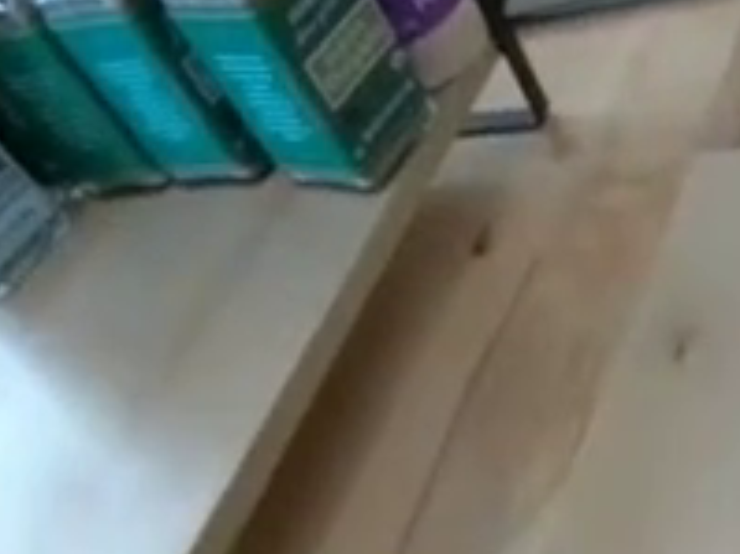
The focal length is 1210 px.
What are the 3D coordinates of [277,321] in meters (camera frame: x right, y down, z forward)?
(-0.026, 0.014, 0.375)

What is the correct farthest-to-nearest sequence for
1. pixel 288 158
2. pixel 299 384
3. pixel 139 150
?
pixel 139 150, pixel 288 158, pixel 299 384

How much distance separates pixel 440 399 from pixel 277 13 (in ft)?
0.403

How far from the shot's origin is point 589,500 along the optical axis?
12.77 inches

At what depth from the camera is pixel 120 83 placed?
1.386 feet

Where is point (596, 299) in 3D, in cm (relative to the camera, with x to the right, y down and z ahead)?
(7.2, 0.7, 37.9)

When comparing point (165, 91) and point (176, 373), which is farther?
point (165, 91)

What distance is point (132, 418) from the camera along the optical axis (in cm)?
37.8

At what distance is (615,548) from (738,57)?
0.207m

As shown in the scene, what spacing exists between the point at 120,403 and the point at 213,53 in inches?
4.25

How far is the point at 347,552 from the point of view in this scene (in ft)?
1.169

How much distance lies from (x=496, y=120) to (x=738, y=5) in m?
0.102

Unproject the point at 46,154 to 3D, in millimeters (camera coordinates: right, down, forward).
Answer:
(-112, -42, 470)

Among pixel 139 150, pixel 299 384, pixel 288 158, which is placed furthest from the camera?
pixel 139 150

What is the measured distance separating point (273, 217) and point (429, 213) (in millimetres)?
67

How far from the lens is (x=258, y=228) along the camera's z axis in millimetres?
415

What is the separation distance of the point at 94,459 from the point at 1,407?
2.31 inches

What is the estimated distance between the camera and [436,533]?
0.344m

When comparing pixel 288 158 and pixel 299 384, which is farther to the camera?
pixel 288 158

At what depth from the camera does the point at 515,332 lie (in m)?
0.387

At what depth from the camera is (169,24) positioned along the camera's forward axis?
0.401 m

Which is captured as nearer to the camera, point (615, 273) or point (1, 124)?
point (615, 273)

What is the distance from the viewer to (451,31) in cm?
41.5
